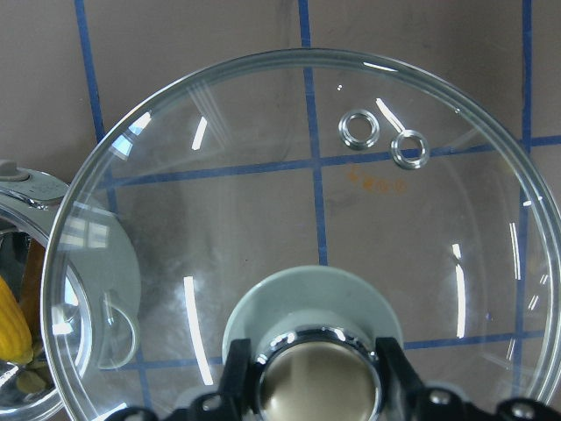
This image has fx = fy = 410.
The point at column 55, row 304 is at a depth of 0.18 m.
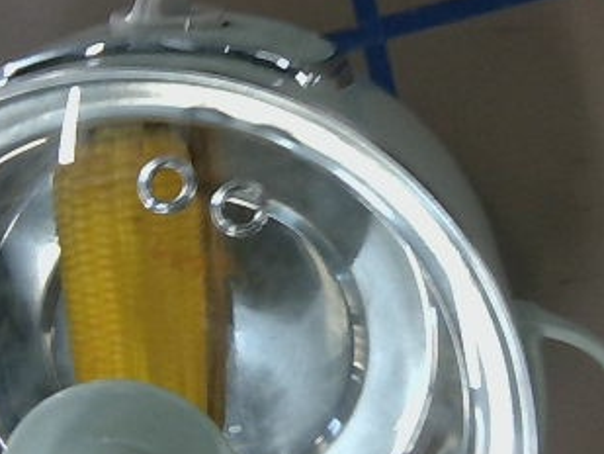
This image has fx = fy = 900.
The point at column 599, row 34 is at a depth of 0.37 m.
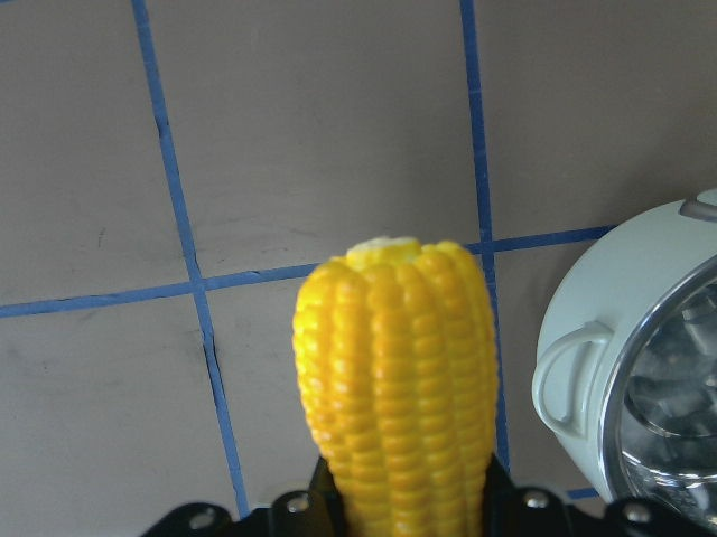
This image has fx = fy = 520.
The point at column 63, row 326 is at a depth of 0.44 m.
